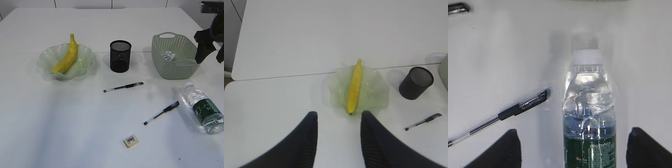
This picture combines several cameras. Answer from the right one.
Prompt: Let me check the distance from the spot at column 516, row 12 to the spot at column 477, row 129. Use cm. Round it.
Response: 15 cm

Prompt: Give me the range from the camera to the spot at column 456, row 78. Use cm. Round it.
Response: 30 cm

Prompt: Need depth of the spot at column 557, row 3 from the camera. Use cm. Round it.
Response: 28 cm

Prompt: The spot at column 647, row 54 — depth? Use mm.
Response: 275 mm

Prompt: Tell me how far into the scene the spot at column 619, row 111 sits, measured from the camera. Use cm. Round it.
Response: 29 cm

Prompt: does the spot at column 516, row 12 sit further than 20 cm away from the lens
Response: Yes

